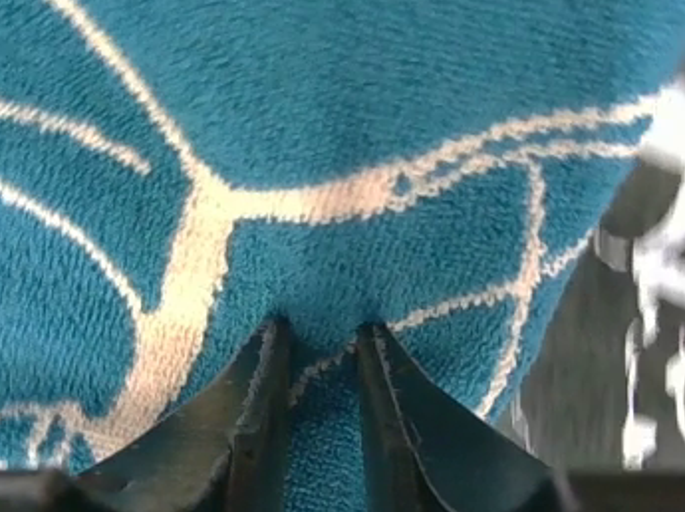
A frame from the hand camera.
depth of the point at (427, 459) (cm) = 8
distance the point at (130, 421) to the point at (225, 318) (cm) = 3
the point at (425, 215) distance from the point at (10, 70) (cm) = 7
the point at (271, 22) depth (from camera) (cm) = 12
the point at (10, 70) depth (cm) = 13
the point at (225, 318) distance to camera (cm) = 14
